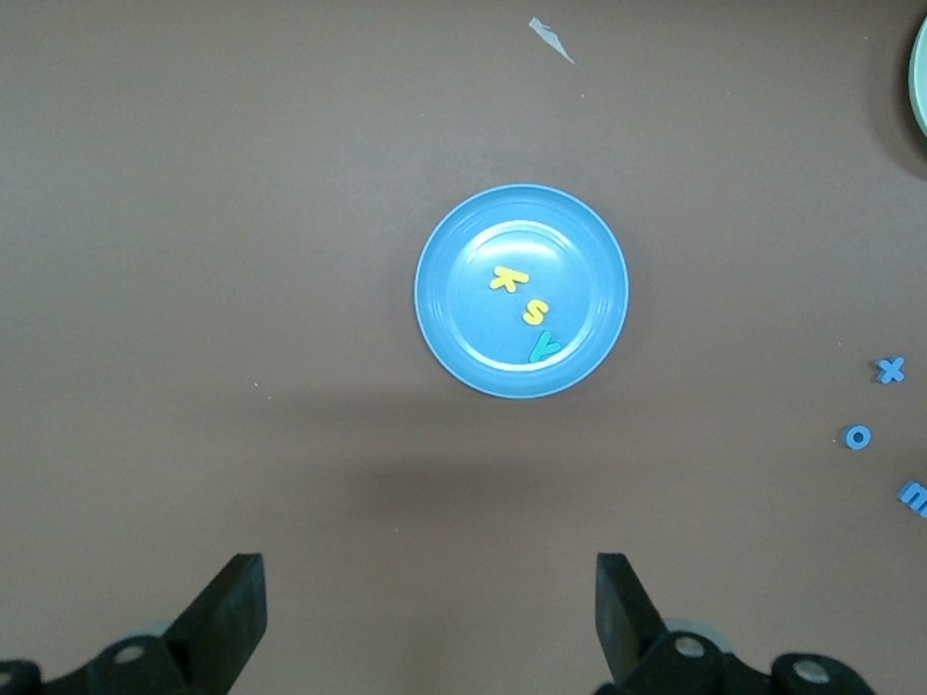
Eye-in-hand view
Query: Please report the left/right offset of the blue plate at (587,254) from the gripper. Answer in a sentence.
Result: The sideways correction needed to align the end effector with the blue plate at (587,254) is 12.2cm right.
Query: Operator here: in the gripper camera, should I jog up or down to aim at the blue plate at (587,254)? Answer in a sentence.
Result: To face the blue plate at (587,254) head-on, the arm should shift in its camera frame up.
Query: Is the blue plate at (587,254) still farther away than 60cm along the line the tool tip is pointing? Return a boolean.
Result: False
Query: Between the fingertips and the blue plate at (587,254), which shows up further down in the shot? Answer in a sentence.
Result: In the shot, the fingertips appear further down.
